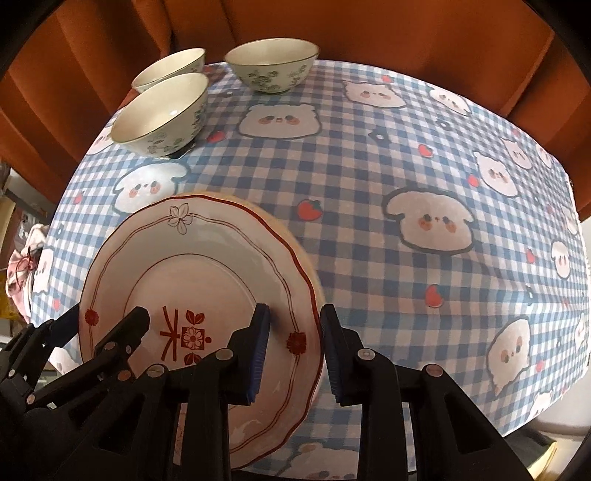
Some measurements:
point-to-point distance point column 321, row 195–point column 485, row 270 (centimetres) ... 20.3
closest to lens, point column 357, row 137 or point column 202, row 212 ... point column 202, row 212
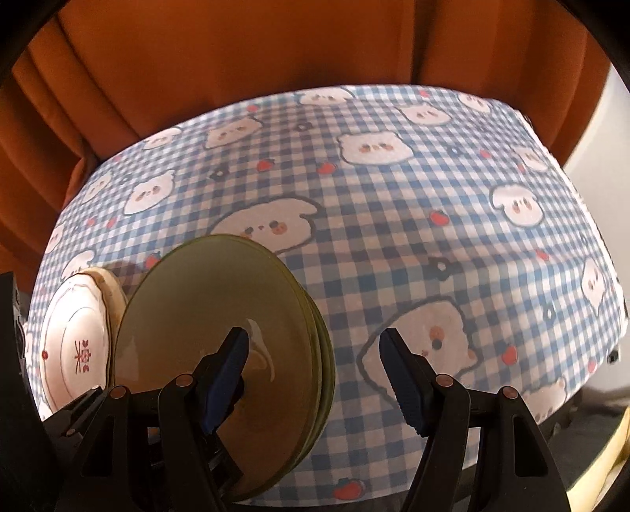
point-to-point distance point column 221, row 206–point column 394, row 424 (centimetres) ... 28.1
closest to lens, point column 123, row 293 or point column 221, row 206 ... point column 123, row 293
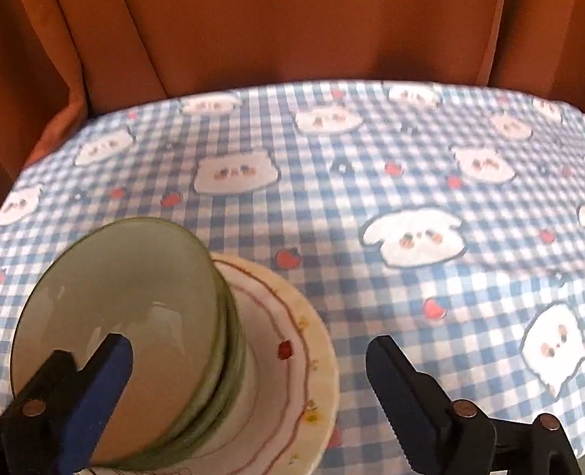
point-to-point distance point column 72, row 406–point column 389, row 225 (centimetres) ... 31.9
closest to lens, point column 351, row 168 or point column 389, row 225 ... point column 389, row 225
